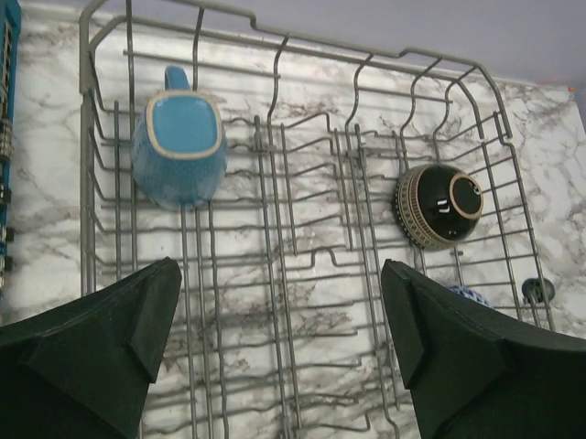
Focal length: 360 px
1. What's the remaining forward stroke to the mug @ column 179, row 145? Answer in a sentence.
The forward offset of the mug @ column 179, row 145 from the gripper's fingertips along the gripper's pointing direction is 11.7 cm.
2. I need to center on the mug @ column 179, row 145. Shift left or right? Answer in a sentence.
The mug @ column 179, row 145 lies to the gripper's left.
